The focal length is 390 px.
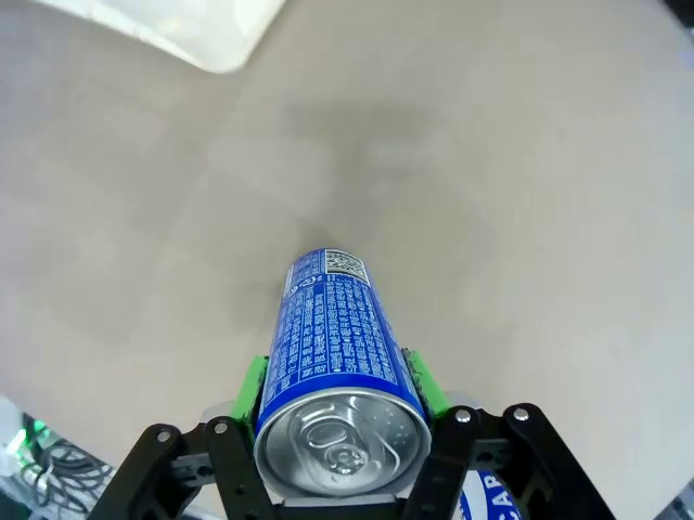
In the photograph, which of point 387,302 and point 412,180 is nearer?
point 412,180

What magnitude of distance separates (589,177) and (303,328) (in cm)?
22.0

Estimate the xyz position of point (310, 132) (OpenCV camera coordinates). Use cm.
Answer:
(-2.1, -7.6, 20.9)

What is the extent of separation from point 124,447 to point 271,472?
0.257m

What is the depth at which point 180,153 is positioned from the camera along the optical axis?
20.6 cm

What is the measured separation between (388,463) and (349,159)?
0.534 feet

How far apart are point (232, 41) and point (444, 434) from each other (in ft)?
0.628

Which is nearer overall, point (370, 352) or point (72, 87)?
point (370, 352)

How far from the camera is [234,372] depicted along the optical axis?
0.251m

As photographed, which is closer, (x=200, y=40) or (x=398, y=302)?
(x=200, y=40)

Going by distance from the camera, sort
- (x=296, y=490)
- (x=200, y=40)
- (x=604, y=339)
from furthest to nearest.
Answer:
(x=604, y=339)
(x=200, y=40)
(x=296, y=490)

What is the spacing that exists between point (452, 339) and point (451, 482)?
0.593 ft

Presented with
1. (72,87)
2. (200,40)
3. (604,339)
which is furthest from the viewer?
(604,339)

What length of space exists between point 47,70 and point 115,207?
114mm

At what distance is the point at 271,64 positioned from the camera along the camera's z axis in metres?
0.195

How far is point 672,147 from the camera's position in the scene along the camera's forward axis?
22.0 centimetres

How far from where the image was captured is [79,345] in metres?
0.238

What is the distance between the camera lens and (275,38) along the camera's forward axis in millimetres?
190

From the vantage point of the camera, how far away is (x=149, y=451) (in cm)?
8.7

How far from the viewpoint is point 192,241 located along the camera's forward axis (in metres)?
0.222

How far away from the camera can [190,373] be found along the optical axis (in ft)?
0.819

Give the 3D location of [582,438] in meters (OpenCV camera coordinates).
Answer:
(0.226, 0.164, 0.301)

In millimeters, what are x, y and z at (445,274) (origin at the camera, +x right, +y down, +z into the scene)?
(61, 4, 239)
